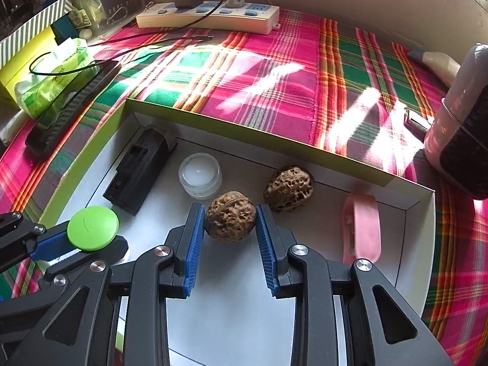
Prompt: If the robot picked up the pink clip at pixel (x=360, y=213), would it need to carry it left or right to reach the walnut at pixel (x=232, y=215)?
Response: left

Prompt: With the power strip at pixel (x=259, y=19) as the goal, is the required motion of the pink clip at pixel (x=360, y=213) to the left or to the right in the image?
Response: left

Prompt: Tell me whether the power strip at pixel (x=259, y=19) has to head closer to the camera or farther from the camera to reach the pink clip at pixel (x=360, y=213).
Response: closer

